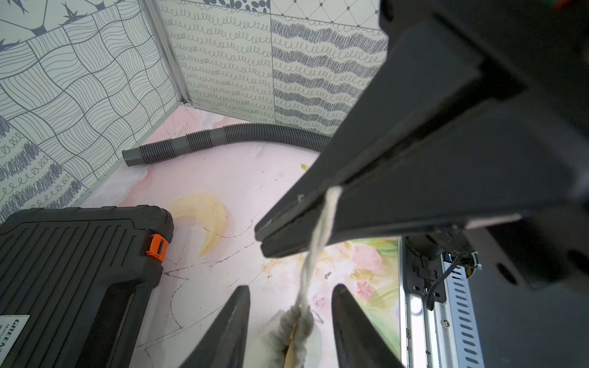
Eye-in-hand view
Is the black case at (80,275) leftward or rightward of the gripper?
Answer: left
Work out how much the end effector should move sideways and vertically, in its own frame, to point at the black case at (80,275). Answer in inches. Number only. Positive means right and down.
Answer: [-12.8, 7.1]
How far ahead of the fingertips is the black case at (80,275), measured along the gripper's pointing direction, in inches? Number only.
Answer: 6.3
